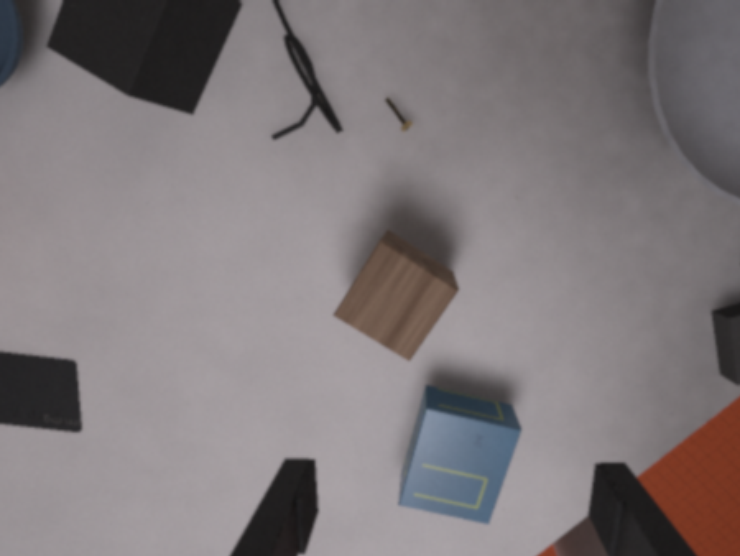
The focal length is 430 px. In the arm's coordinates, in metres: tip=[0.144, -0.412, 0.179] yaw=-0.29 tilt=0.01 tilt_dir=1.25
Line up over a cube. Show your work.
Cube: pixel (398, 296)
Where the gripper would land: (437, 320)
Offset right in the image ~ -0.022 m
Offset up in the image ~ 0.028 m
Image right, in the arm's axes = (cos(yaw), sin(yaw)) = (cos(-0.29), sin(-0.29)) = (0.958, -0.286)
Image up, in the arm's axes = (-sin(yaw), cos(yaw)) = (0.286, 0.958)
Move = offset right * image right + offset up * image up = -0.022 * (0.958, -0.286) + 0.028 * (0.286, 0.958) = (-0.013, 0.033) m
Goal = tip + move = (0.144, -0.412) + (-0.013, 0.033) = (0.131, -0.379) m
Length of the move = sqrt((-0.013)**2 + 0.033**2) = 0.035 m
Lined up before moving (within 0.02 m)? 0.035 >= 0.02, so no
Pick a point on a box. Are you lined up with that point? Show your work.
Box: pixel (457, 454)
Where the gripper would land: (437, 320)
Offset right in the image ~ 0.013 m
Offset up in the image ~ -0.076 m
Image right, in the arm's axes = (cos(yaw), sin(yaw)) = (cos(-0.29), sin(-0.29)) = (0.958, -0.286)
Image up, in the arm's axes = (-sin(yaw), cos(yaw)) = (0.286, 0.958)
Move = offset right * image right + offset up * image up = 0.013 * (0.958, -0.286) + (-0.076) * (0.286, 0.958) = (-0.009, -0.077) m
Goal = tip + move = (0.144, -0.412) + (-0.009, -0.077) = (0.135, -0.489) m
Length of the move = sqrt((-0.009)**2 + (-0.077)**2) = 0.078 m
Lined up (within 0.02 m)? 0.078 >= 0.02, so no
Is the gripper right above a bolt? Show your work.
Bolt: pixel (400, 117)
Where the gripper would land: (437, 320)
Offset right in the image ~ -0.023 m
Offset up in the image ~ 0.120 m
Image right, in the arm's axes = (cos(yaw), sin(yaw)) = (cos(-0.29), sin(-0.29)) = (0.958, -0.286)
Image up, in the arm's axes = (-sin(yaw), cos(yaw)) = (0.286, 0.958)
Move = offset right * image right + offset up * image up = -0.023 * (0.958, -0.286) + 0.120 * (0.286, 0.958) = (0.012, 0.122) m
Goal = tip + move = (0.144, -0.412) + (0.012, 0.122) = (0.156, -0.290) m
Length of the move = sqrt(0.012**2 + 0.122**2) = 0.123 m
Lined up (within 0.02 m)? 0.123 >= 0.02, so no
